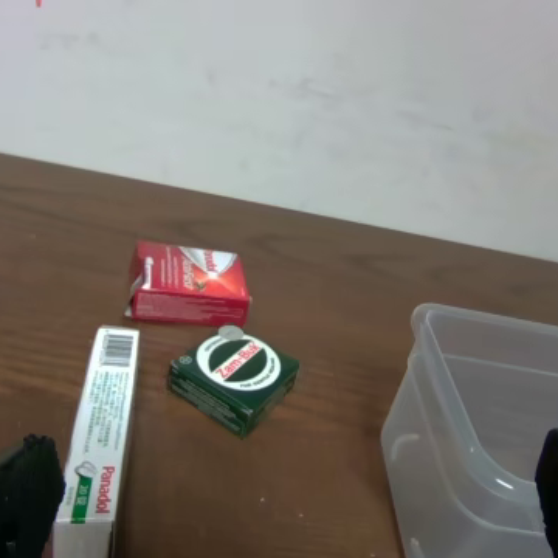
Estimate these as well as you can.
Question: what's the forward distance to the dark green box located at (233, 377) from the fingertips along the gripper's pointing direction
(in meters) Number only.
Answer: 0.189

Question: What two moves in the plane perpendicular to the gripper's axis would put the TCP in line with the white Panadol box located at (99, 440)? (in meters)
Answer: 0.084 to the left / 0.092 down

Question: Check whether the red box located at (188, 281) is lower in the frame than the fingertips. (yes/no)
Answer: no

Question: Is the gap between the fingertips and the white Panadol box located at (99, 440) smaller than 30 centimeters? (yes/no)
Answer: yes

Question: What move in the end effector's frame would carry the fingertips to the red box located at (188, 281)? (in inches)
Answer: 3.0 to the left / 3.8 down / 10.8 forward

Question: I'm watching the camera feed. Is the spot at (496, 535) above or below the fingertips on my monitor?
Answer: below

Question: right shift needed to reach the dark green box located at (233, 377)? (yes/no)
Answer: no

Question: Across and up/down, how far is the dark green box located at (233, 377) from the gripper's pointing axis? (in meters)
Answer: 0.034 to the left / 0.123 down

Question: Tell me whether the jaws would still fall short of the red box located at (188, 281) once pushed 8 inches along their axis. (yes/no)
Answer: yes

